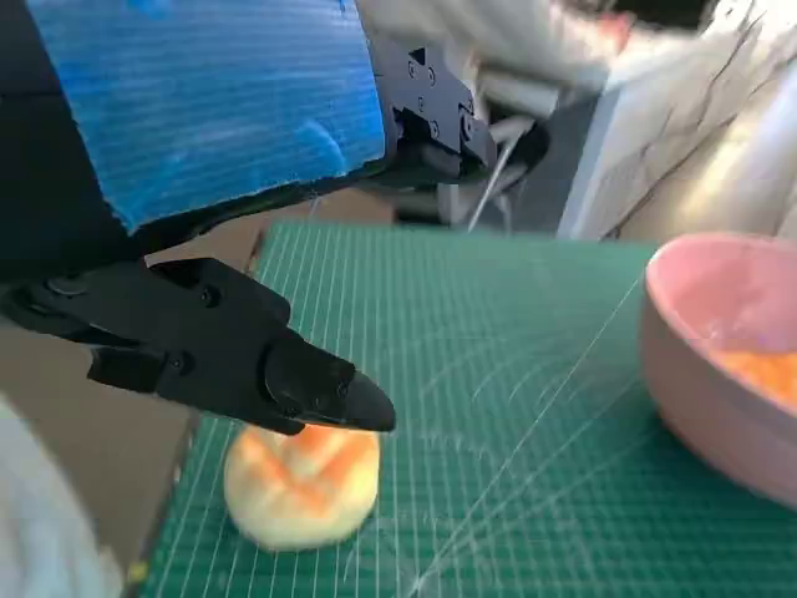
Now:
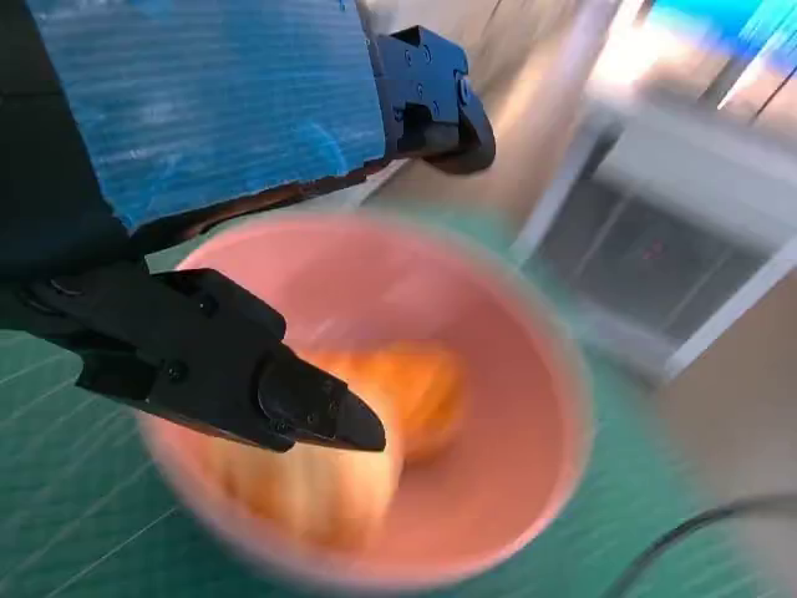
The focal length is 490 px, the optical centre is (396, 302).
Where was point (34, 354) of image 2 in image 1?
[482, 327]
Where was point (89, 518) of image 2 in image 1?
[571, 440]
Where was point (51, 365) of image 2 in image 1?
[496, 335]
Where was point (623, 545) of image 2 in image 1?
out of view
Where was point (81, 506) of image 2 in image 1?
[563, 430]
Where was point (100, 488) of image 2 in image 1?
[569, 421]
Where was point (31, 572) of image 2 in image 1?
[552, 467]
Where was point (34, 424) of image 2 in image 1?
[505, 373]
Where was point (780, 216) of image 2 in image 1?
out of view
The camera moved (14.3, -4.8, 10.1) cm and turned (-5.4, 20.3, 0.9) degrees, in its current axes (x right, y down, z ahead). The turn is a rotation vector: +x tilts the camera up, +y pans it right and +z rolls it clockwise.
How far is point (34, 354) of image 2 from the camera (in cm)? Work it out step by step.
In image 1: (482, 327)
Lens distortion: small
Corrected for the turn = (482, 327) rotated by (5.4, -20.3, -0.9) degrees = (306, 280)
Parallax in x = 306 - 34 = 272 px
Pixels from centre = 306 - 396 = -90 px
Depth = (focal length · move right - pixels from centre · move ahead) / parallax = (490 · 14.3 - (-90) · 10.1) / 272 = (7007 - (-909)) / 272 = 7916 / 272 = 29.1 cm
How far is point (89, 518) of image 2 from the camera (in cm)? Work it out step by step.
In image 1: (571, 440)
Lens distortion: small
Corrected for the turn = (571, 440) rotated by (5.4, -20.3, -0.9) degrees = (390, 383)
Parallax in x = 390 - 89 = 301 px
Pixels from centre = 390 - 396 = -6 px
Depth = (focal length · move right - pixels from centre · move ahead) / parallax = (490 · 14.3 - (-6) · 10.1) / 301 = (7007 - (-60.6)) / 301 = 7067.6 / 301 = 23.5 cm
